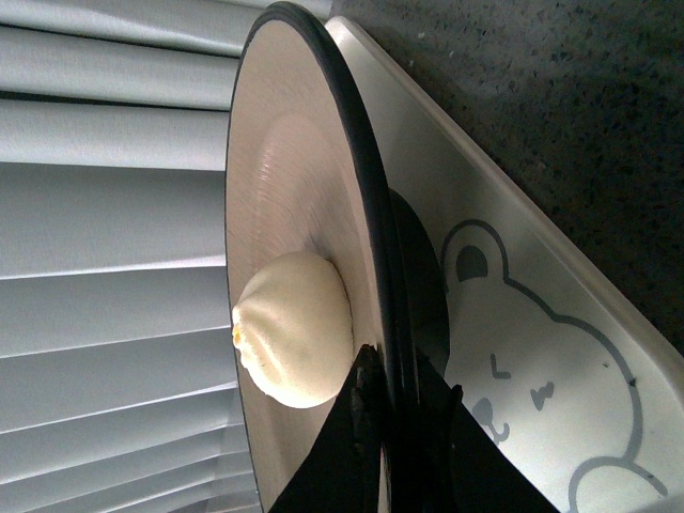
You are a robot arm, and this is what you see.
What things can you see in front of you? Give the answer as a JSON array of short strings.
["round cream-coloured bun", "beige plate with dark rim", "pale board or tray with a bear drawing", "dark speckled surface", "light grey slatted or folded surface", "black gripper fingers"]
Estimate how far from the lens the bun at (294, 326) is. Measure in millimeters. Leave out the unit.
147
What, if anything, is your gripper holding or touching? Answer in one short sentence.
My black gripper fingers appear to be gripping the dark rim of the plate.
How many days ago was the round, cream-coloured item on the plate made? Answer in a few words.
Can't tell from the photo.
